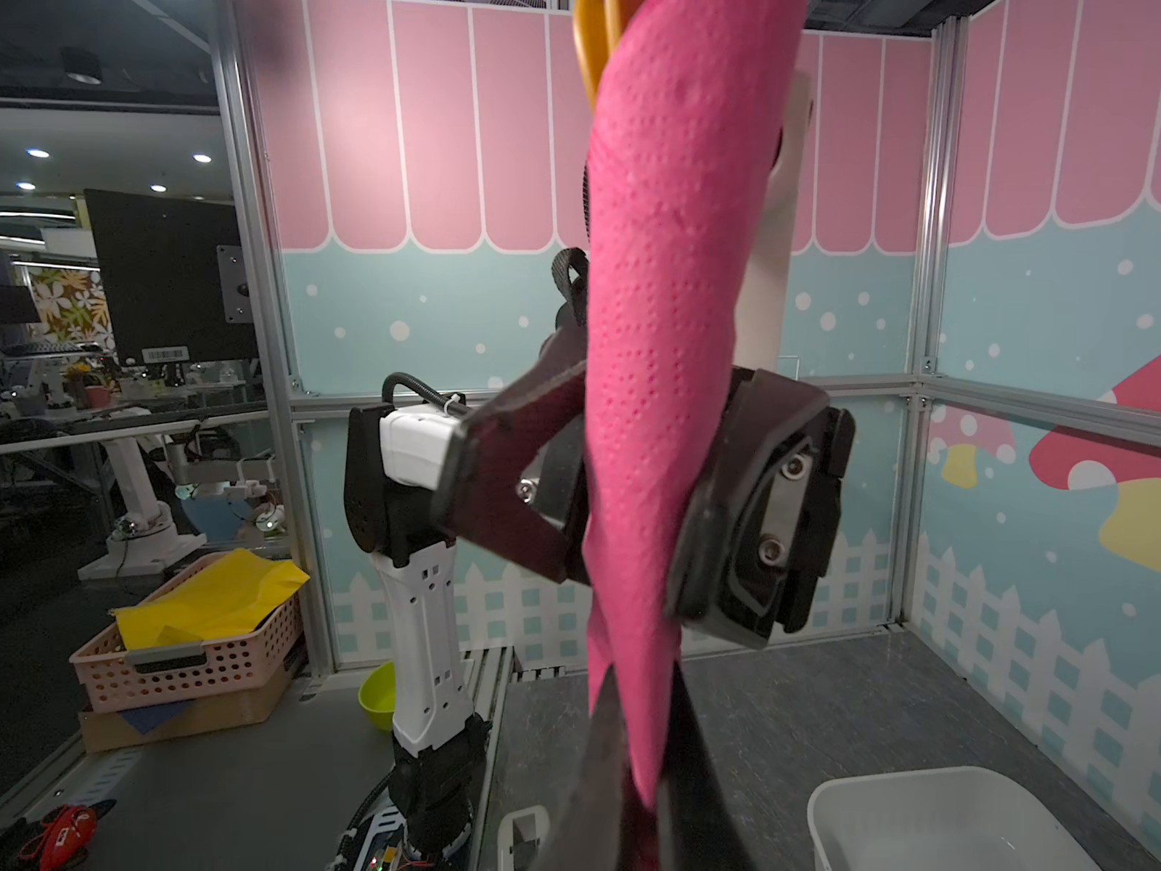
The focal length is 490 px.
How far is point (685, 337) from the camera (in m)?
0.066
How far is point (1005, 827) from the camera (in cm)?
51.8
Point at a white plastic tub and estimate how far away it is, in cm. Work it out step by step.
Position in the image: (941, 818)
Edge pixels: (808, 818), (1055, 818)
Size in the image = 1055 − 808 = 247 px
Physical size ≈ 24.2 cm
Distance from the camera = focal length × physical size / size in the image = 490 × 24.2 / 247 = 48.0 cm
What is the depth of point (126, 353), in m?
0.705
